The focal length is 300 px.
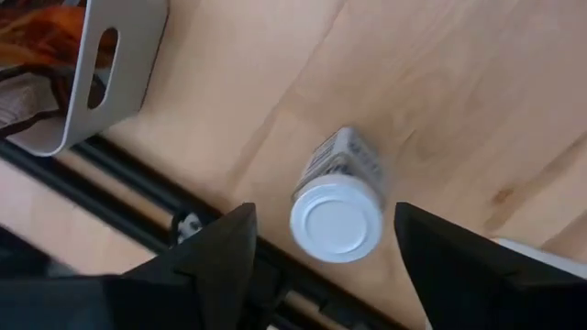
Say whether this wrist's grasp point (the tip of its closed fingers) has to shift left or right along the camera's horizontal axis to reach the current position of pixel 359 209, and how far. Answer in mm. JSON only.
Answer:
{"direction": "right", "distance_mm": 20}

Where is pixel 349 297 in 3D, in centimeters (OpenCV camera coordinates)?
(5.2, 12.4, 28.5)

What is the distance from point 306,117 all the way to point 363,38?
70 millimetres

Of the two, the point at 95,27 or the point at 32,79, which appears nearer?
the point at 95,27

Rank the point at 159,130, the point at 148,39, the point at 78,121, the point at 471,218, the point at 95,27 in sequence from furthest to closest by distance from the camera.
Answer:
1. the point at 159,130
2. the point at 471,218
3. the point at 148,39
4. the point at 78,121
5. the point at 95,27

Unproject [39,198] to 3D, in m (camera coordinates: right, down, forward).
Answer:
(-0.281, 0.033, 0.323)

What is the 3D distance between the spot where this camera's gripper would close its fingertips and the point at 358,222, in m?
0.041

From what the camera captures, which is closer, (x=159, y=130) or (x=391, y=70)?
(x=391, y=70)

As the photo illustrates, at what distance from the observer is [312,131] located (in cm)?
24.0

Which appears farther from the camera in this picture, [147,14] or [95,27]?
[147,14]

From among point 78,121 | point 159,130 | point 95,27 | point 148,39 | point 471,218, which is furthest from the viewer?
point 159,130

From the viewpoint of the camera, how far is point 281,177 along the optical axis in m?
0.260

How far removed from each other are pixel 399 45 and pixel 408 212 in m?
0.155

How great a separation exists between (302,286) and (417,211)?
20.7cm

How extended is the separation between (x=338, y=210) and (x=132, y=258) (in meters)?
0.274

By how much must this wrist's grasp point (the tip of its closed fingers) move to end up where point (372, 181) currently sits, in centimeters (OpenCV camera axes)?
(3.2, -1.2, 5.5)

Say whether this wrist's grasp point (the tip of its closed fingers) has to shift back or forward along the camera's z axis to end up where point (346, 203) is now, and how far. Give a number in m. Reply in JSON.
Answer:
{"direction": "forward", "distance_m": 0.034}

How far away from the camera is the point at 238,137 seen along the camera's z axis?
0.254 metres

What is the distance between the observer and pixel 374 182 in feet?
0.549

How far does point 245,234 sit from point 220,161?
0.184 metres

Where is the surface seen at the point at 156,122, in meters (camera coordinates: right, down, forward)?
(-0.124, -0.041, 0.263)

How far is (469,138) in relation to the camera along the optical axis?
8.65 inches

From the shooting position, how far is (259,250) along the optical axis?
0.276 metres

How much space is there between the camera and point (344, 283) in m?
0.286

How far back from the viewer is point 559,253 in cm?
23.7

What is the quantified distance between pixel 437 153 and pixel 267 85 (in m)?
0.142

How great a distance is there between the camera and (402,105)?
8.68 inches
